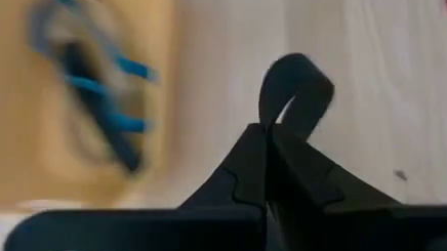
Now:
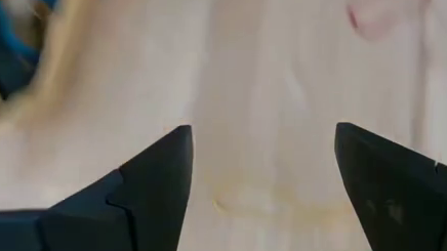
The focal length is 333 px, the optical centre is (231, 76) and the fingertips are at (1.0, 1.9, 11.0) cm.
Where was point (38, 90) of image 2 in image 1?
[152, 158]
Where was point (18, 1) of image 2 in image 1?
[120, 82]
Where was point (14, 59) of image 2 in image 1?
[127, 135]
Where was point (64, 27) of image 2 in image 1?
[160, 90]
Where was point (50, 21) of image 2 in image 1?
[147, 89]
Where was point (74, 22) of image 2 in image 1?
[167, 81]
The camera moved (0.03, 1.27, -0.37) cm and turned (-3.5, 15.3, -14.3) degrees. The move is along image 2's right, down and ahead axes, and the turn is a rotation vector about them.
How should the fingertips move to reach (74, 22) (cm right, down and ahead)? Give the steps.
Same point in image 1: (167, 81)
Lens distortion: small
Without the rotation = (167, 81) rotated by (3.5, -15.3, 14.3) degrees = (71, 31)
Disparity in y = 31 - 22 = 9 px, too small to triangulate
Estimated depth ~ 23.3 cm
Right of the camera = (x - centre x) * depth / focal length = (74 - 231) * 23.3 / 333 = -11.0 cm
Down from the camera = (y - centre y) * depth / focal length = (22 - 76) * 23.3 / 333 = -3.8 cm
Offset = (right, down, depth) - fingertips = (-11.0, -3.8, 23.3) - (1.0, 1.9, 11.0) = (-12.0, -5.7, 12.3) cm
Between the fingers? no
